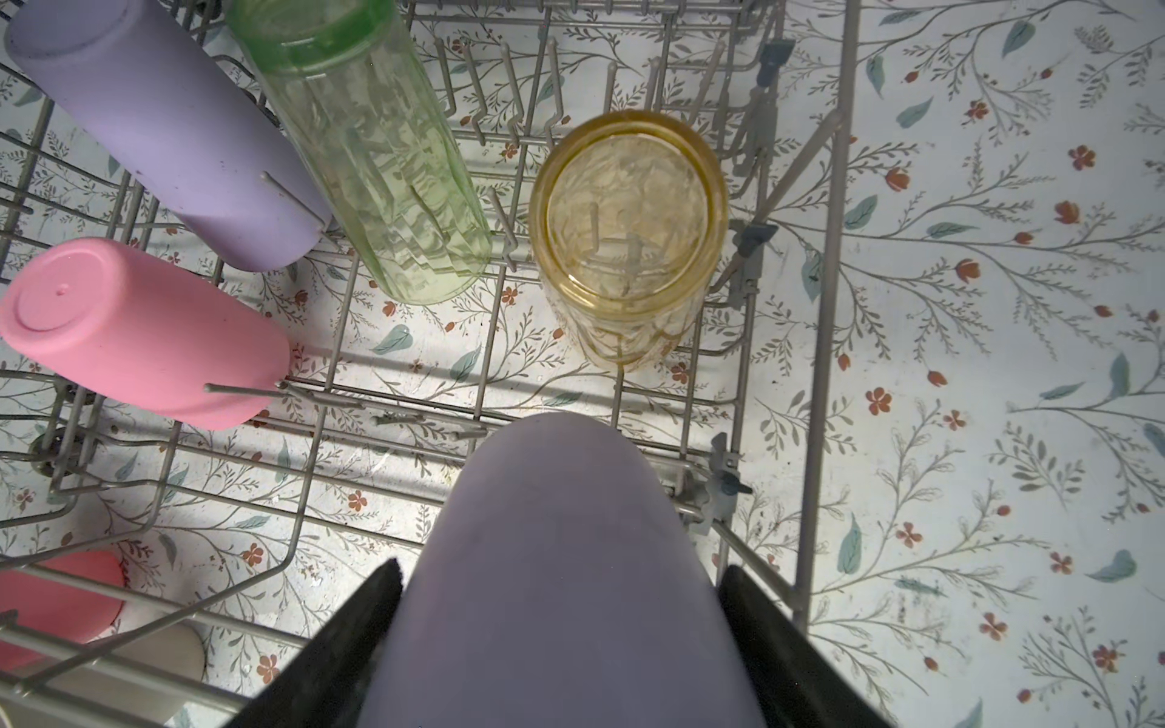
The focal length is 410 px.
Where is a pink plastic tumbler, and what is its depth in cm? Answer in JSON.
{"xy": [119, 320], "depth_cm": 18.6}
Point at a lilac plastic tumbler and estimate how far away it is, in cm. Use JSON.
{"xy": [111, 56], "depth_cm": 17.1}
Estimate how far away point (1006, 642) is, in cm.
24.3
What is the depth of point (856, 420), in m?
0.270
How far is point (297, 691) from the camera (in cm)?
6.2
